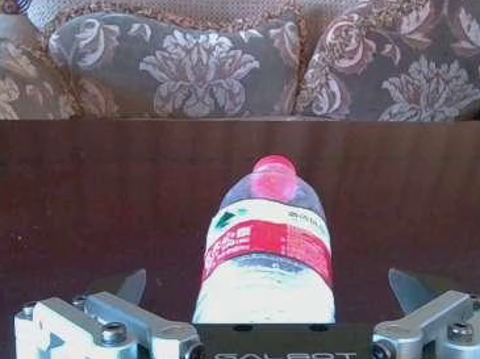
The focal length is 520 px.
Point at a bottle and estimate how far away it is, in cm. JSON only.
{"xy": [268, 274], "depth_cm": 23.9}
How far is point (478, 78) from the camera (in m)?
1.48
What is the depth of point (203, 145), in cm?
45.8
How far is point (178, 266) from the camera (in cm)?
32.3
